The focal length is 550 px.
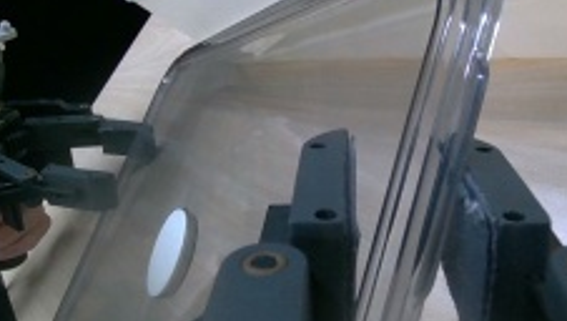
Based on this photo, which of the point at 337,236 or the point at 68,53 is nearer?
the point at 337,236

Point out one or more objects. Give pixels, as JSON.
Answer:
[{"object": "knob", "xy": [171, 252]}]

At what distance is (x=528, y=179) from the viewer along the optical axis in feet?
0.50

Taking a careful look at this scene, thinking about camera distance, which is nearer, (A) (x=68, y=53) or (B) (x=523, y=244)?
(B) (x=523, y=244)

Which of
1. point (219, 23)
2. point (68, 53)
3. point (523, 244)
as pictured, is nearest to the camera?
point (523, 244)

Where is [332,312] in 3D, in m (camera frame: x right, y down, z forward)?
(0.007, 0.021, 0.077)

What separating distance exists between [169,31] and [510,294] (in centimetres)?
48.8

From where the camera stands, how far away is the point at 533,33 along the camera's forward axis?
6.00 inches

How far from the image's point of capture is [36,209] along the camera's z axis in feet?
1.22

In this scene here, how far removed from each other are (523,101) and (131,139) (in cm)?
26.3

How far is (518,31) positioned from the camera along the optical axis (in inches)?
6.10

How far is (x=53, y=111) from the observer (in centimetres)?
39.5

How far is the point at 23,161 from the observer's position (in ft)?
1.23

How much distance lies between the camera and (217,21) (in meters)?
0.28

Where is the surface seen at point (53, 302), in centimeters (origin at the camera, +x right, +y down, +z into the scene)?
(-15.3, 9.5, 38.9)

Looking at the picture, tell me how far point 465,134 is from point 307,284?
0.04m

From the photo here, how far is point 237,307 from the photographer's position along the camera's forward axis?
0.06 metres

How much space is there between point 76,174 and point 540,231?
28.9cm
